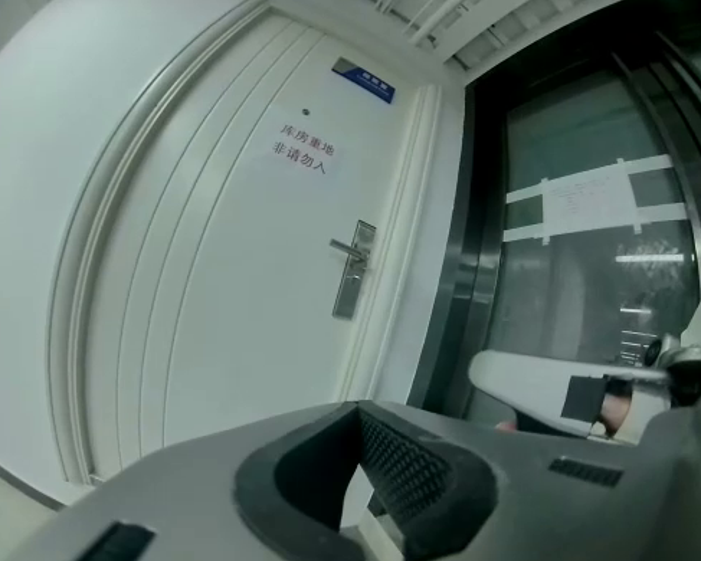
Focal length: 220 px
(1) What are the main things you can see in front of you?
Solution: Door, handle, signs, glass panel, gripper
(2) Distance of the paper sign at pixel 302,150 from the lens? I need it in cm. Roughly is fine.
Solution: approximately 67 centimetres
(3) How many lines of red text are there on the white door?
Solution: There are two lines of red text.
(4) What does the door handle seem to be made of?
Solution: Shiny metal
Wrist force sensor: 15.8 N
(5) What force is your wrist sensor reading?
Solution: 15.8 N
